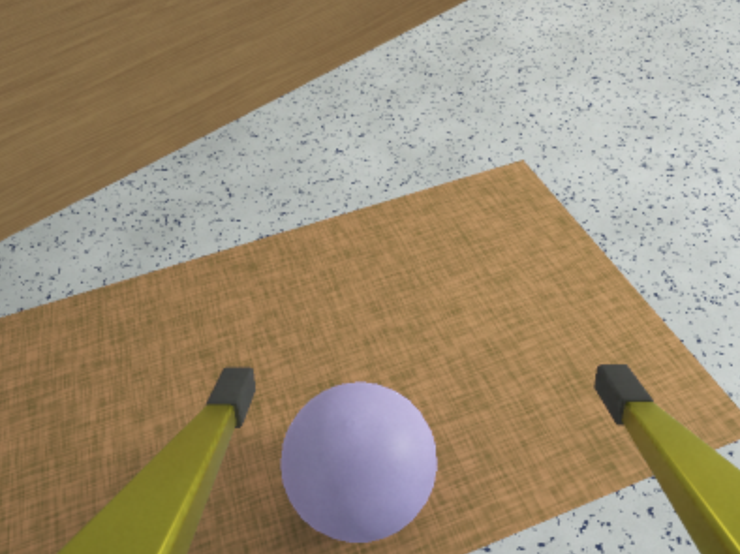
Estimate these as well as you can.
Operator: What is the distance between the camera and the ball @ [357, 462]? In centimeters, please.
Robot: About 19.6 centimeters from the camera.
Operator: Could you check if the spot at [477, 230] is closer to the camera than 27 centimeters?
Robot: Nope.
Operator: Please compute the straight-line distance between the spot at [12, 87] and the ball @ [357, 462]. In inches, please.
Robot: The distance is about 92.1 inches.
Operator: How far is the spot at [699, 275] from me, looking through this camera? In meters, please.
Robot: The spot at [699, 275] sits about 0.310 meters away.
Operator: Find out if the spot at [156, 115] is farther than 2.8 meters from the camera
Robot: Nope.
